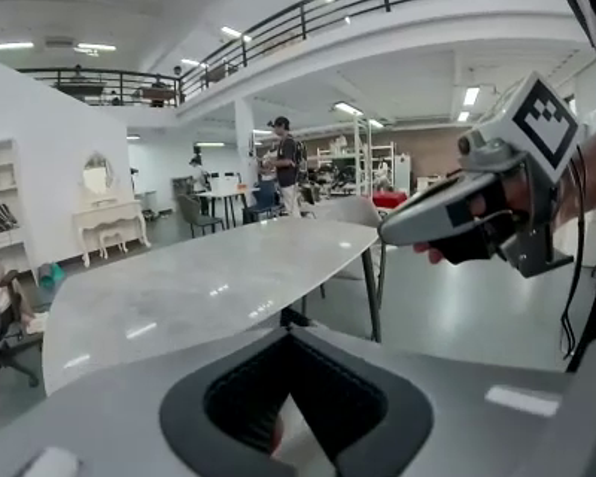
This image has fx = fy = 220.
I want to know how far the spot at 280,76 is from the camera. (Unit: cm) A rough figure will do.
303 centimeters

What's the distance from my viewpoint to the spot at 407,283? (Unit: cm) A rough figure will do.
187 centimeters

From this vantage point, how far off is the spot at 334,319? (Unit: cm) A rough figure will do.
153 centimeters

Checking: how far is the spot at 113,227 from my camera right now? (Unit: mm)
2702 millimeters

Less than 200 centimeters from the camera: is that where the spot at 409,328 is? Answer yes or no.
yes

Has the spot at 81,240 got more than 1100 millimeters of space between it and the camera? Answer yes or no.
yes

